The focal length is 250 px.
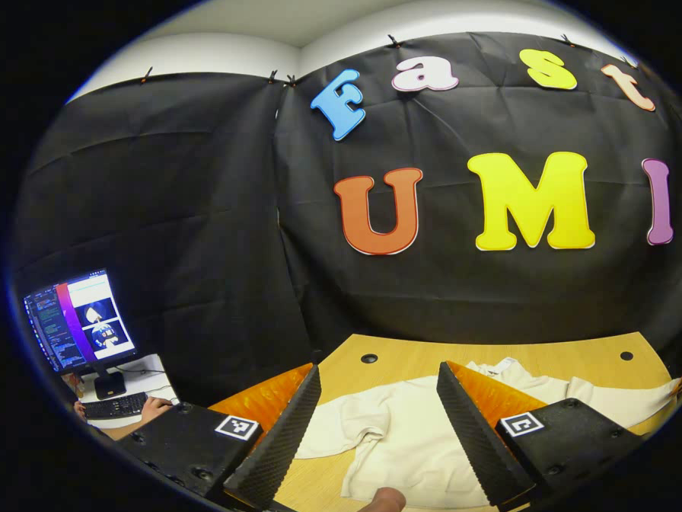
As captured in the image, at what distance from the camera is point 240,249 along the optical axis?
0.877 metres

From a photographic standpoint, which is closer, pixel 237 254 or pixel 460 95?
pixel 460 95

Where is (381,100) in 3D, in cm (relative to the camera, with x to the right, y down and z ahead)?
(10.9, -60.1, 66.4)

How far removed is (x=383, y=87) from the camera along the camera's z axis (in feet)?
2.124

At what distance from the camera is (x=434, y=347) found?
663mm

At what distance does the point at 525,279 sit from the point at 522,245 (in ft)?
0.338

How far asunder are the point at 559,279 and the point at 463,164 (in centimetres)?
43.3

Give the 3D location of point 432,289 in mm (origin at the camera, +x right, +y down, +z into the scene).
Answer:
(262, 111, 657)

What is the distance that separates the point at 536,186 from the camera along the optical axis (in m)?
0.430

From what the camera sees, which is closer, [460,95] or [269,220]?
[460,95]

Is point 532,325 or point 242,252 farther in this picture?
point 242,252

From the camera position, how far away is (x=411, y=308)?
71.1cm

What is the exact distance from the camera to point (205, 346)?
0.833m

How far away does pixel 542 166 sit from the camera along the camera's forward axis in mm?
411

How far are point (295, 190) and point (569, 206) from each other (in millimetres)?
877

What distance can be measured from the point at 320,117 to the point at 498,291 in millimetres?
935

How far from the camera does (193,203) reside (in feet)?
2.508

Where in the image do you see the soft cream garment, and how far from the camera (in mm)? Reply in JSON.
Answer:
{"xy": [413, 444], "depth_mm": 314}
